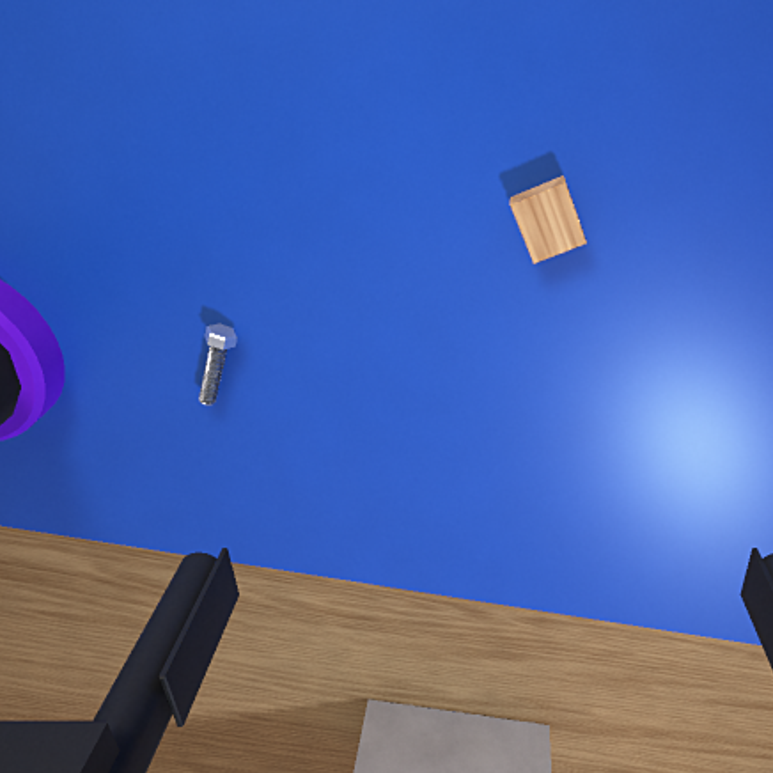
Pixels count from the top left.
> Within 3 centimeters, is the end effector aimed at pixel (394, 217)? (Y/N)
N
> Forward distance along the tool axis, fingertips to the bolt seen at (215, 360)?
Around 196 millimeters forward.
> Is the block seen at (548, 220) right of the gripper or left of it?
Pretty sure it's right.
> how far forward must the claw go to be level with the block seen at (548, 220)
187 millimeters more.
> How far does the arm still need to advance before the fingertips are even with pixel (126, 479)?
Roughly 209 millimeters ahead of the tips.
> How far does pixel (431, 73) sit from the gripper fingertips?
212 millimeters in a straight line.
